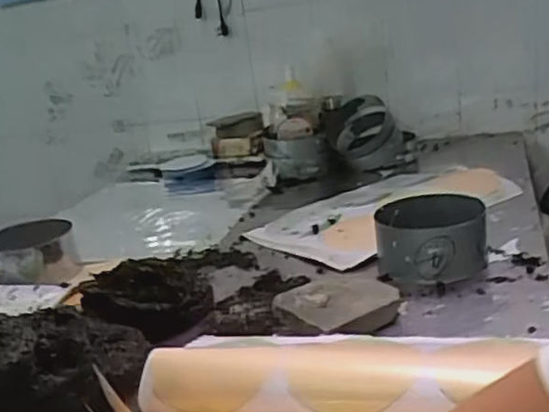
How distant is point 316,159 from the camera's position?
5.774ft

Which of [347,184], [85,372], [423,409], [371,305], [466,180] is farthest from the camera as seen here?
[347,184]

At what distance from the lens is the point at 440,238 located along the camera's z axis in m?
1.02

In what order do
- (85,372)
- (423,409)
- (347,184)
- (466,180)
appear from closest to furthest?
(423,409)
(85,372)
(466,180)
(347,184)

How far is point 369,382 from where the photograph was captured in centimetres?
71.0

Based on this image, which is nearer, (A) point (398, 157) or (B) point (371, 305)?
(B) point (371, 305)

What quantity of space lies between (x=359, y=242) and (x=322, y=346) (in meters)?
0.45

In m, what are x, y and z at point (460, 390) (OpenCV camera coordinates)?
(0.191, 0.189, 0.674)

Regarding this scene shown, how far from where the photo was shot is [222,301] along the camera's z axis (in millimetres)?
1105

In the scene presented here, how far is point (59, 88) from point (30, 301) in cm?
131.0

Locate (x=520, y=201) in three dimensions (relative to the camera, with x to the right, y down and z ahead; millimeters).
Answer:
(485, -7, 1319)

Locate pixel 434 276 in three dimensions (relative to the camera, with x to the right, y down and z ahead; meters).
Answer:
(0.252, 0.112, 1.045)

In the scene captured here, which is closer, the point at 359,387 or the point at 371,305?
the point at 359,387

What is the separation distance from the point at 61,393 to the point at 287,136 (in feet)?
3.71

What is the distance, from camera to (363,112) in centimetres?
179.9

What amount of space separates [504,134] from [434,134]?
187mm

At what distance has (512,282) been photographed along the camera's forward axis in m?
0.99

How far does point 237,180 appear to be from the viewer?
76.11 inches

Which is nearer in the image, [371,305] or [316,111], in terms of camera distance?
[371,305]

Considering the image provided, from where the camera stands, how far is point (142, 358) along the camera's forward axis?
0.88 m

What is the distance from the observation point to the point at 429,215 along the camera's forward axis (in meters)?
1.16

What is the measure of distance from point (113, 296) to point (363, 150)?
893 millimetres

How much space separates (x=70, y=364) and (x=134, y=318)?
22.2 cm
